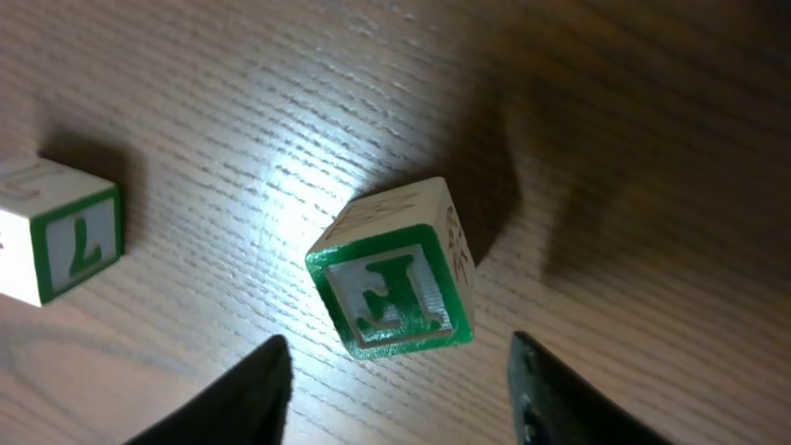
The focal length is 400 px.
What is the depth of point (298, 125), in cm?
10.7
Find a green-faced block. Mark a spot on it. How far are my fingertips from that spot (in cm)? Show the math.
Where the fingertips would meet: pixel (391, 368), depth ≈ 9.5 cm
Green-faced block: pixel (391, 267), depth ≈ 8.2 cm
Ahead = object depth - fingertip depth = 8.2 - 9.5 = -1.3 cm
Right of the fingertips ≈ 0.0 cm
Down from the fingertips ≈ -2.5 cm
Distance = √(ahead² + right² + down²) = √((-1.3)² + 0.0² + (-2.5)²) = 2.8 cm
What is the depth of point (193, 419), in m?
0.058
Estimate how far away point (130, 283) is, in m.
0.142
